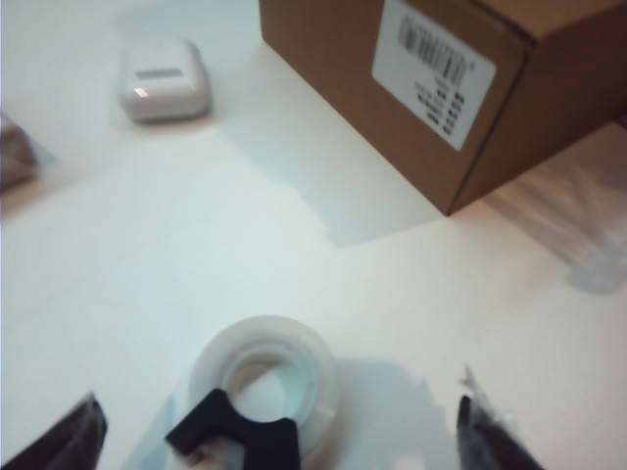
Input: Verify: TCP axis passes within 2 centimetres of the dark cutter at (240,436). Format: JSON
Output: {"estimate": false}
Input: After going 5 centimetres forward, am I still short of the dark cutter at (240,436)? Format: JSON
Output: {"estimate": false}
